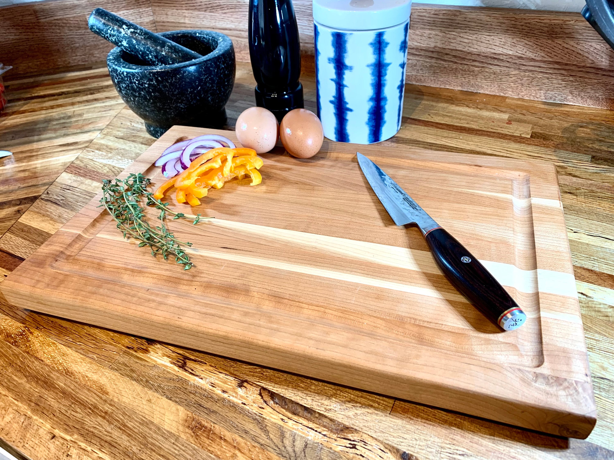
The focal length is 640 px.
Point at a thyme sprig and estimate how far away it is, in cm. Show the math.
Location: (136, 220)
Endpoints: (104, 180), (193, 264)
Span in the image = sqrt((193 - 104)^2 + (264 - 180)^2) = 122 px
Actual span ≈ 11.4 cm
Depth = focal length * actual span / span in the image = 640 * 11.4 / 122 = 59.8 cm
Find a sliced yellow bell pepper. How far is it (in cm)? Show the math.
Location: (212, 173)
Endpoints: (153, 196), (259, 157)
Span in the image = sqrt((259 - 153)^2 + (196 - 157)^2) = 113 px
Actual span ≈ 10.9 cm
Depth = focal length * actual span / span in the image = 640 * 10.9 / 113 = 61.7 cm
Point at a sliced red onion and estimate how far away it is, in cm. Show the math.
Location: (188, 153)
Endpoints: (156, 165), (226, 137)
Span in the image = sqrt((226 - 156)^2 + (165 - 137)^2) = 75 px
Actual span ≈ 7.8 cm
Depth = focal length * actual span / span in the image = 640 * 7.8 / 75 = 66.6 cm
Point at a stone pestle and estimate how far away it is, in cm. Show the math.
Location: (137, 40)
Endpoints: (88, 19), (198, 58)
Span in the image = sqrt((198 - 88)^2 + (58 - 19)^2) = 117 px
Actual span ≈ 12.8 cm
Depth = focal length * actual span / span in the image = 640 * 12.8 / 117 = 70.0 cm
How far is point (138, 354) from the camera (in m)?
0.529
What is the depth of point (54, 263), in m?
0.563
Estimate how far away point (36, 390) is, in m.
0.508
